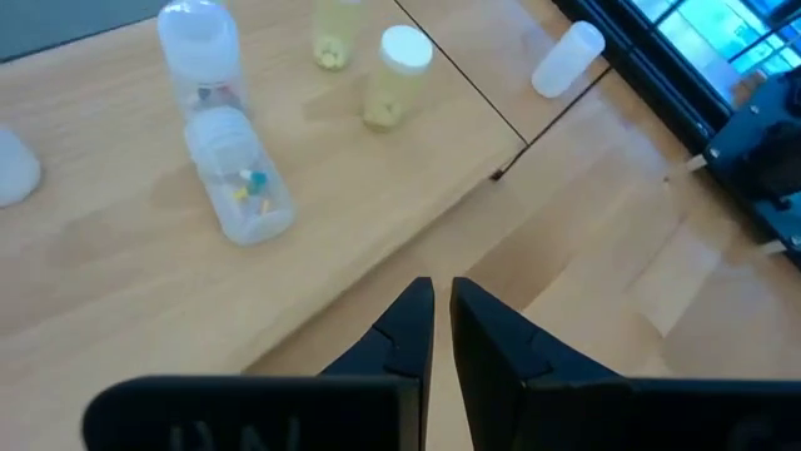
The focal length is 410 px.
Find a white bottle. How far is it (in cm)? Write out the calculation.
Pixel: (577, 49)
Edge pixels: (553, 48), (581, 73)
Size in the image = sqrt((581 - 553)^2 + (73 - 48)^2) = 38 px
True size ≈ 3.3 cm
Distance from the camera = focal length * true size / size in the image = 410 * 3.3 / 38 = 35.6 cm
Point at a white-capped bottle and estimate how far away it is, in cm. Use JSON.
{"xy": [396, 82], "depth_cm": 21.4}
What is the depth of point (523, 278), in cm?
30.0
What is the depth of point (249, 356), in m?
0.190
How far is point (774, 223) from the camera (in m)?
0.375
